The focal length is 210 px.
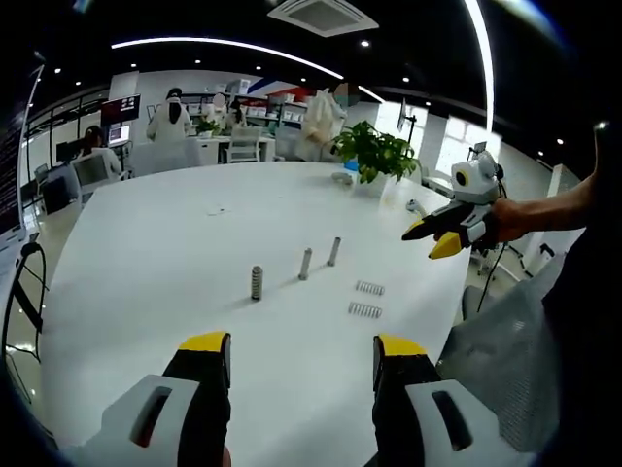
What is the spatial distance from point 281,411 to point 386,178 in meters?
0.92

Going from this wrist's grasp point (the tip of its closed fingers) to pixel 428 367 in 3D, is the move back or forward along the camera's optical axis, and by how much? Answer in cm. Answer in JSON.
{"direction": "back", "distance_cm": 5.1}

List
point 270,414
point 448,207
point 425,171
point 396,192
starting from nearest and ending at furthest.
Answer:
point 270,414, point 448,207, point 396,192, point 425,171

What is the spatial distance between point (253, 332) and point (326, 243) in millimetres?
277

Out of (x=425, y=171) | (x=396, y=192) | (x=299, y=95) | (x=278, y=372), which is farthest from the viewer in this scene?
(x=299, y=95)

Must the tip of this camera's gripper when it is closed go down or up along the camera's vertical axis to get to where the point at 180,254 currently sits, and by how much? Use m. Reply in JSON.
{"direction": "up", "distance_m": 0.034}

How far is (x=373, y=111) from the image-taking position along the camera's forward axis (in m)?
5.07

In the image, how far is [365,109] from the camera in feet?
17.08

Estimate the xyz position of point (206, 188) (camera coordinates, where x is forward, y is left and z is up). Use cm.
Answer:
(67.4, 36.2, 19.6)

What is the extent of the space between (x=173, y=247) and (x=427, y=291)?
53.5cm

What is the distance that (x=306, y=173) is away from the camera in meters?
1.08

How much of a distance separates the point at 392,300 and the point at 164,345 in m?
0.37

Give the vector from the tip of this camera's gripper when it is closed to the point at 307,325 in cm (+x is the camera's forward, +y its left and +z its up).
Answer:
(15.5, 0.0, -5.8)

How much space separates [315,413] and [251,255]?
0.29 m

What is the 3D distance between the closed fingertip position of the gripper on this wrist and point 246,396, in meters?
0.14

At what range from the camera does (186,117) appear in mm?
1801

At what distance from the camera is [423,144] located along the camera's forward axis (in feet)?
14.34

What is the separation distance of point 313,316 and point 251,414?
0.17 m

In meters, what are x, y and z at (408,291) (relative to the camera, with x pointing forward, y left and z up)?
(0.365, -0.206, -0.099)

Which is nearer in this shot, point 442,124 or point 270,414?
point 270,414

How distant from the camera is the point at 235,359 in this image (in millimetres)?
206

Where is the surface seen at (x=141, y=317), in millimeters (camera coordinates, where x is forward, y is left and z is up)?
(210, 235, -109)

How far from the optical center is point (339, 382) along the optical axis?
20.0 cm

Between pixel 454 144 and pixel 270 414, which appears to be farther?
pixel 454 144

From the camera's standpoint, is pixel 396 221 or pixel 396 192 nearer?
pixel 396 221

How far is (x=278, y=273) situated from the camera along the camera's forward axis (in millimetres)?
354

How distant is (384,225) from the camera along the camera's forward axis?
2.071 feet
